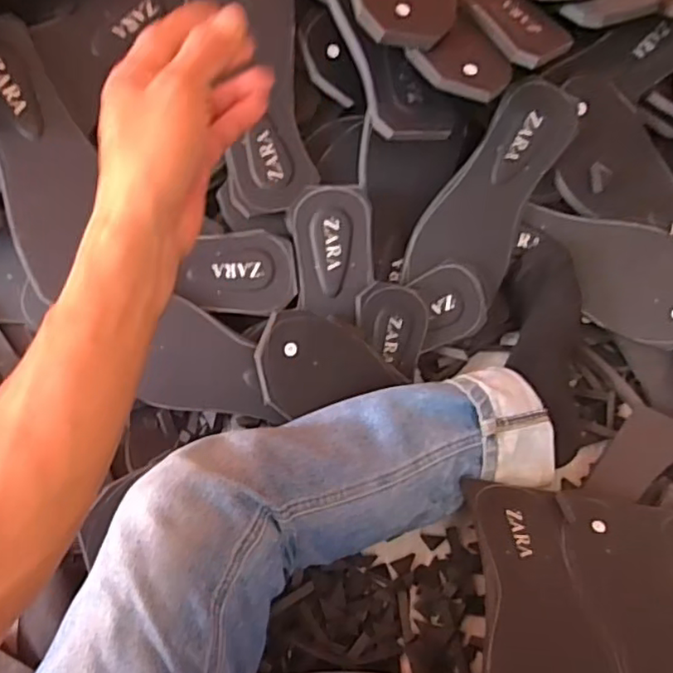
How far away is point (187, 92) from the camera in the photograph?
0.916ft

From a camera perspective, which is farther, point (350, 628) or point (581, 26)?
point (581, 26)

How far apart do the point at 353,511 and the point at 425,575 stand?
147 mm

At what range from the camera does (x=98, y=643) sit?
0.34 m

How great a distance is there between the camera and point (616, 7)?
65.5cm

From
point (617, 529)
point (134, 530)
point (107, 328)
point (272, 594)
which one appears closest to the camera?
point (107, 328)

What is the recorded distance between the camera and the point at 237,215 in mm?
586

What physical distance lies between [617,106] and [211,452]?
1.718 ft

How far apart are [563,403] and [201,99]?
476 millimetres

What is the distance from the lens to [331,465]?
47.2cm

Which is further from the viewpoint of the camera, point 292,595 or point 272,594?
point 292,595

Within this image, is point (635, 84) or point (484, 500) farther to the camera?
point (635, 84)

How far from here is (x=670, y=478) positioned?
2.055ft

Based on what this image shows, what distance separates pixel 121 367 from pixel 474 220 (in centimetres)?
44.6

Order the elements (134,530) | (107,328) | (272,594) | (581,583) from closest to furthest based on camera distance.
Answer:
(107,328)
(134,530)
(272,594)
(581,583)

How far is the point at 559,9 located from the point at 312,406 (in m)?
0.46

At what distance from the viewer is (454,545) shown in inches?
22.88

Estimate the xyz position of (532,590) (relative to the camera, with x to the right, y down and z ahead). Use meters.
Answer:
(0.155, 0.209, 0.477)

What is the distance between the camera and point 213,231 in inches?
23.22

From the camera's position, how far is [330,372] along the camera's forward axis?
555 mm

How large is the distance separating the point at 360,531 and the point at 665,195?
47.6 centimetres

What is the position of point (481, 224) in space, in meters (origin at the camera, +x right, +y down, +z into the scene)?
(0.135, -0.099, 0.634)

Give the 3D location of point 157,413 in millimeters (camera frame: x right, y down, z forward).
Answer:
(-177, 80, 557)
